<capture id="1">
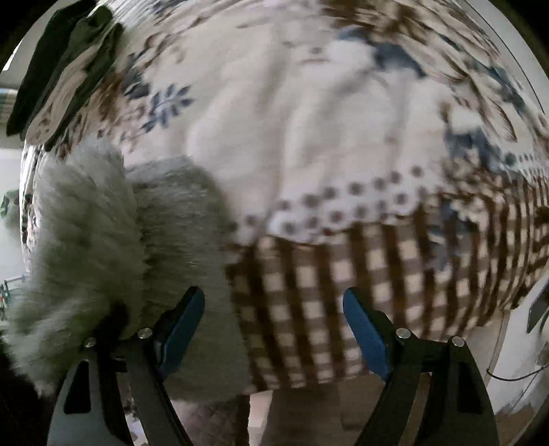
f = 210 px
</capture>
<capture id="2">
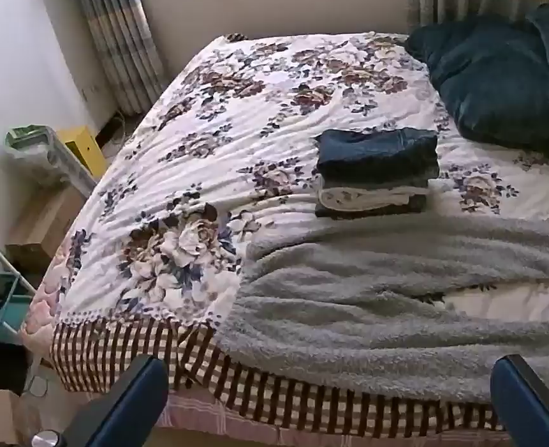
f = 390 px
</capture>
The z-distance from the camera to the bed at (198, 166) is 1.208 metres.
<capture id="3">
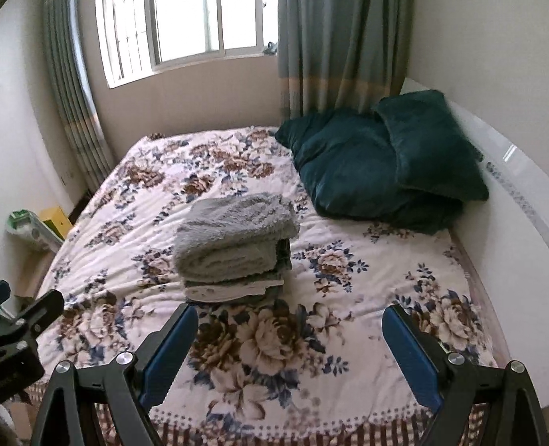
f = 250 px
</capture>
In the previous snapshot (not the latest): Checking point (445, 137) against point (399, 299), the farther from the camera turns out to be point (445, 137).
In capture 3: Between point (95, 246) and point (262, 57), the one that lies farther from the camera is point (262, 57).
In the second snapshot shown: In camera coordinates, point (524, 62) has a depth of 0.980 metres.
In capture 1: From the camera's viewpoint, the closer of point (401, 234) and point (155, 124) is point (401, 234).
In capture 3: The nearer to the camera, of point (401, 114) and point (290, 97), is point (401, 114).
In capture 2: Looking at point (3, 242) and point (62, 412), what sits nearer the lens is point (62, 412).
